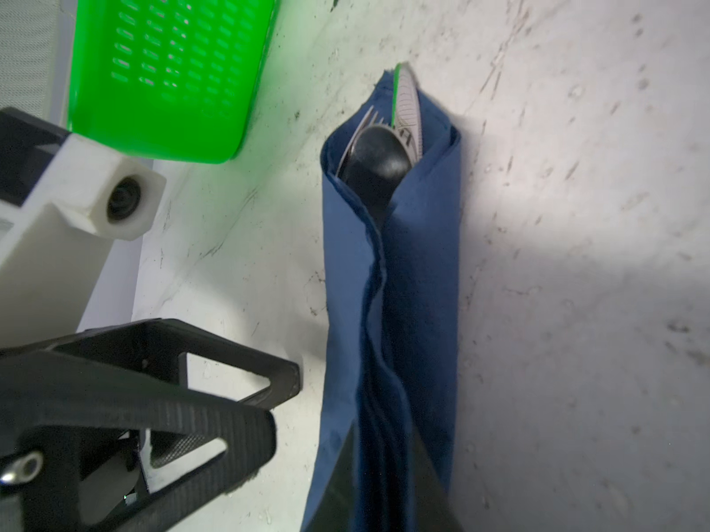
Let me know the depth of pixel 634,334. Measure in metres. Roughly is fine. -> The camera is 0.06 m from pixel 634,334.
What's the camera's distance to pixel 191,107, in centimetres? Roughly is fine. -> 21 cm or so.
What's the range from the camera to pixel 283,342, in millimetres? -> Depth: 178 mm.
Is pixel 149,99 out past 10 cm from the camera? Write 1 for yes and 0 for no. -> 1
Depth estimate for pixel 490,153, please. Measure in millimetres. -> Maybe 93 mm.
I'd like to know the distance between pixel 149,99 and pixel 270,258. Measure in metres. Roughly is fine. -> It's about 0.12 m.
